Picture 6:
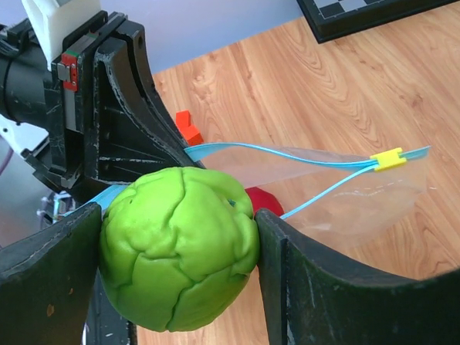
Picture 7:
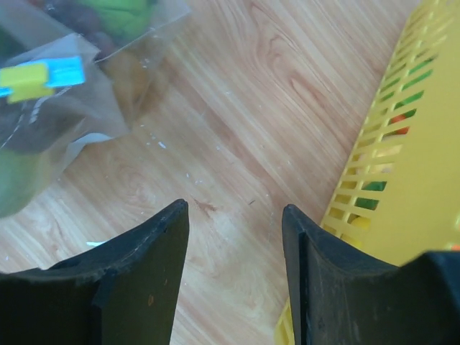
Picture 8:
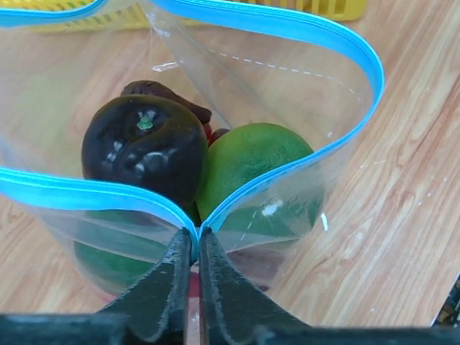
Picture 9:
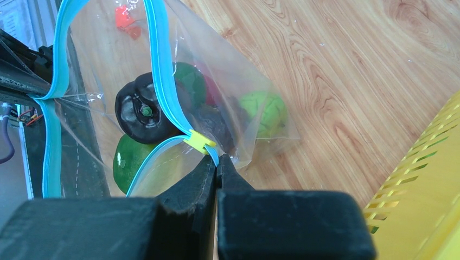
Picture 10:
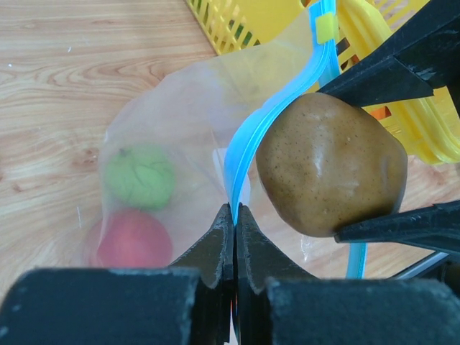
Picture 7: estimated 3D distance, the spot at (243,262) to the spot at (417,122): 0.202 m
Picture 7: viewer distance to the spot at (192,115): 0.308 m
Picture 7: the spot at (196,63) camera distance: 0.308 m
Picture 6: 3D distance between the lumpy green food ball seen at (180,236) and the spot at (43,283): 0.044 m
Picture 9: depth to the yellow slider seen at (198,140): 0.129 m
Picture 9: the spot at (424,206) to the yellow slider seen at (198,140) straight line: 0.155 m
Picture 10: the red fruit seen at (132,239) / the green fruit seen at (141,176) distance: 0.070 m
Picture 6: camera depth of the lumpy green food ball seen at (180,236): 0.112 m
